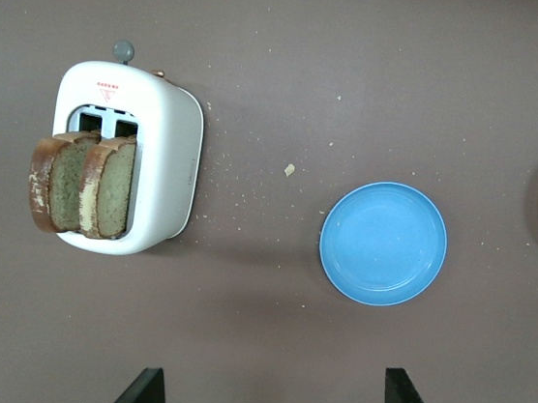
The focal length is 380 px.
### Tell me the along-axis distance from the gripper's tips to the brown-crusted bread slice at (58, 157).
Approximately 211 millimetres.

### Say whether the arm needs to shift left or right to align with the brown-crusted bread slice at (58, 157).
Left.

